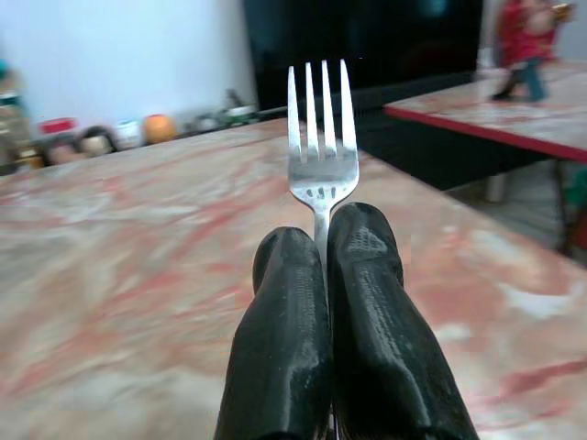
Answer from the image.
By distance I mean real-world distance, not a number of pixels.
The estimated distance from the point at x=55, y=211 to the point at x=531, y=75 is 86.9 cm.
The picture puts the point at x=204, y=346 at a depth of 25.7 cm.
For the point at x=55, y=211 versus the point at x=72, y=249, the deeper object is the point at x=55, y=211.
From where the picture was taken, the point at x=94, y=258 is about 38.3 cm away.
Along the camera's viewing axis, the point at x=73, y=408 is 22.6 cm out.
The vector from the point at x=204, y=346 to the point at x=73, y=408 has a length of 8.3 cm.
